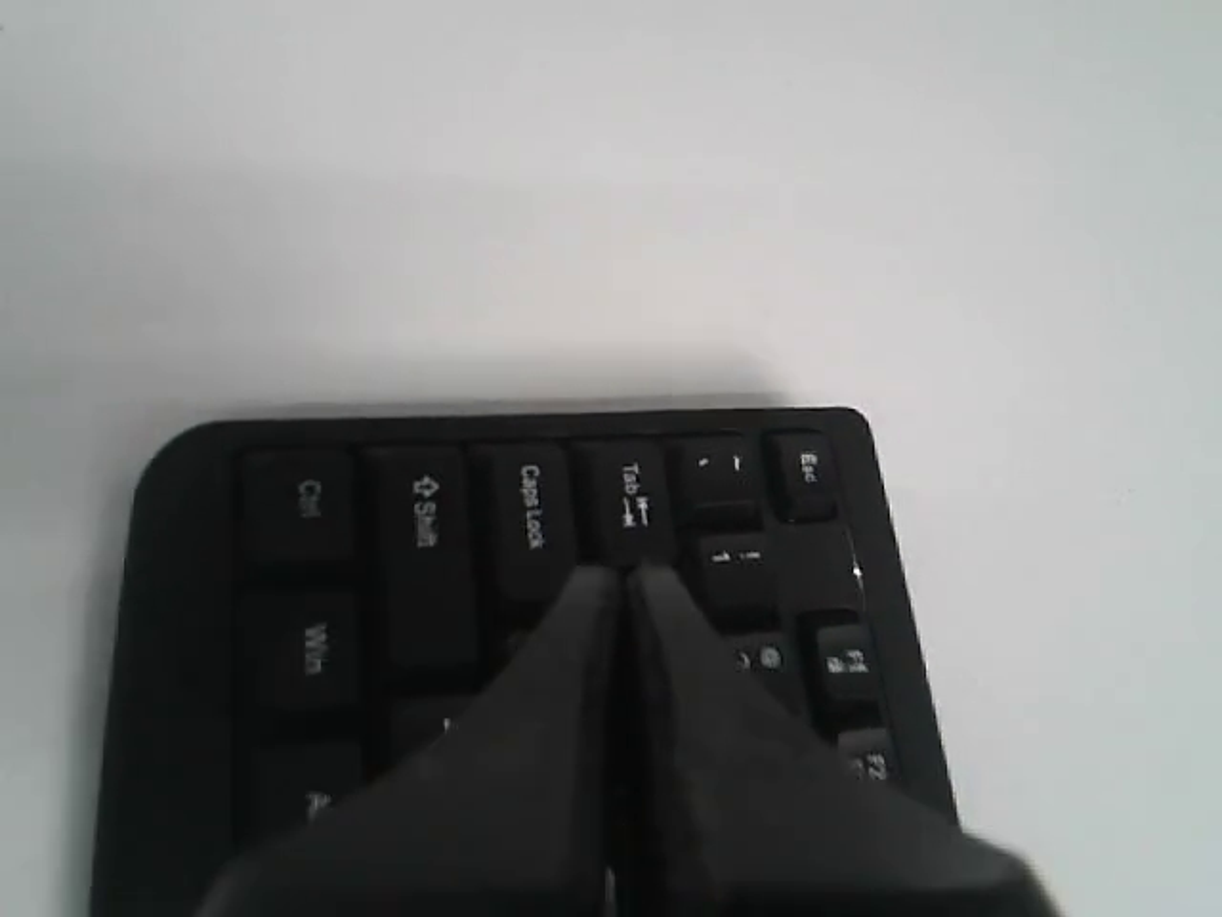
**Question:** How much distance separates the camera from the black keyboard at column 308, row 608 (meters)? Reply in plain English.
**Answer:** 0.149 m or so.

